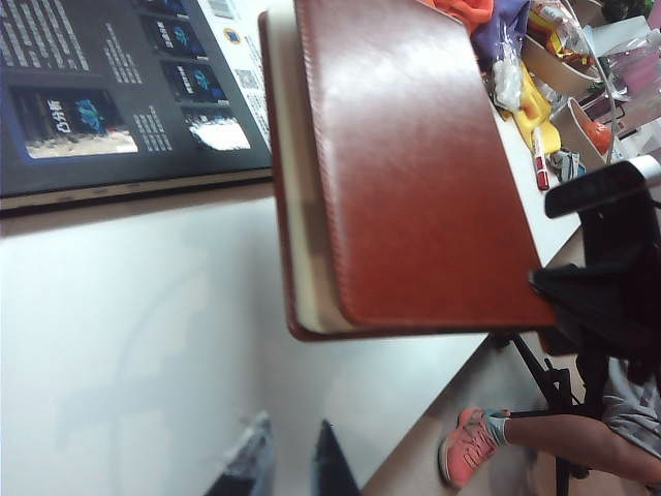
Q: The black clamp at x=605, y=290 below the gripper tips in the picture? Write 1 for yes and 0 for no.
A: 0.
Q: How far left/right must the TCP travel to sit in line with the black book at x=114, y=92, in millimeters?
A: Best guess: 128 millimeters to the left.
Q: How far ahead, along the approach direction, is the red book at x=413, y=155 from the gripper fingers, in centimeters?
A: Roughly 16.8 centimeters ahead of the tips.
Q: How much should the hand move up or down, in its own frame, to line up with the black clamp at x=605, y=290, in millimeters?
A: You'd move 82 millimeters down.
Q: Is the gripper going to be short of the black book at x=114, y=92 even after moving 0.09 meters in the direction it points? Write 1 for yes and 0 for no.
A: 1
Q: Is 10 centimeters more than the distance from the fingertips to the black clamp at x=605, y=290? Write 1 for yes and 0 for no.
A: 0
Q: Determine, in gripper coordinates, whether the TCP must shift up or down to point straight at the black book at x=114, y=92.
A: You'd move up.
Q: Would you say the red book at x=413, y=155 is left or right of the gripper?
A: Pretty sure it's right.
